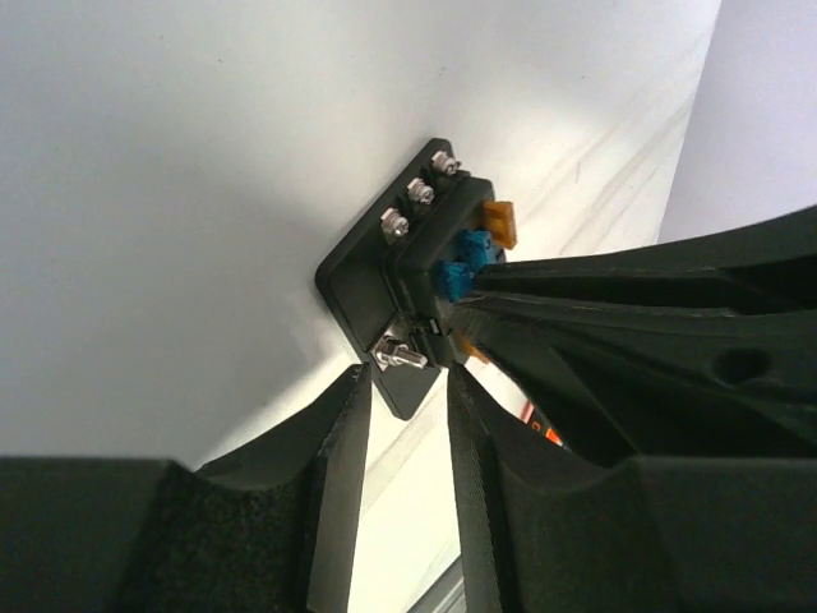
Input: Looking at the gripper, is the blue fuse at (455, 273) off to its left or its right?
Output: right
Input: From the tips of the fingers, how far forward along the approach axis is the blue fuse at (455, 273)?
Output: about 0.017 m
